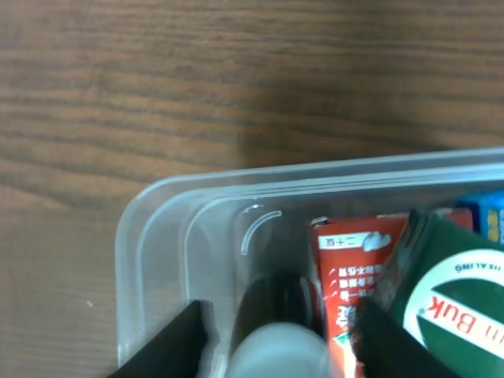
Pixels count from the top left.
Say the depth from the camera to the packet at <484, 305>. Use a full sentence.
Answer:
In camera coordinates, the packet at <484, 305> has a depth of 120mm.
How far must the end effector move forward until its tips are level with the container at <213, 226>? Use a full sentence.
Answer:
For the fingertips to be even with the container at <213, 226>, the arm must advance 94mm.
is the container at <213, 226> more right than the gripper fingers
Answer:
nope
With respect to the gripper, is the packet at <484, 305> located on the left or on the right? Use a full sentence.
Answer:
Measured against the claw, the packet at <484, 305> lies right.
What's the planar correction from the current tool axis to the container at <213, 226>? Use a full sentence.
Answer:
The in-plane displacement from the gripper axis to the container at <213, 226> amounts to 34mm left and 29mm down.
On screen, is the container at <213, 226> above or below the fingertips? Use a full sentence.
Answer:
In the photo, the container at <213, 226> is above the fingertips.
